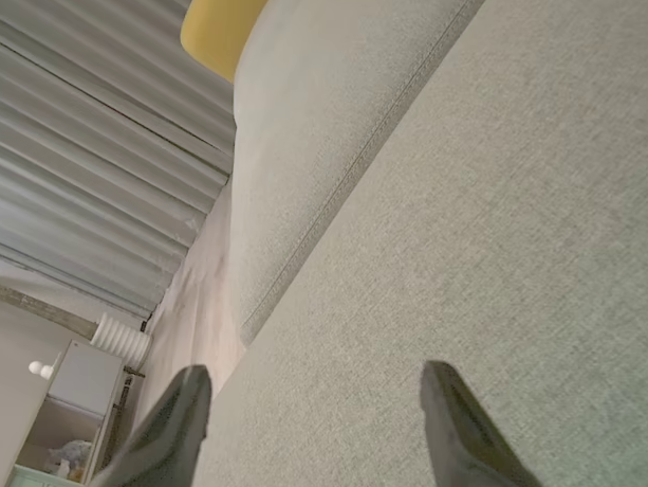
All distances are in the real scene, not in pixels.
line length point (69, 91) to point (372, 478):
13 feet
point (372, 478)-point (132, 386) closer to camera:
point (372, 478)
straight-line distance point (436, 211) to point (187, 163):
12 feet
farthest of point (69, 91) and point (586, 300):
point (69, 91)
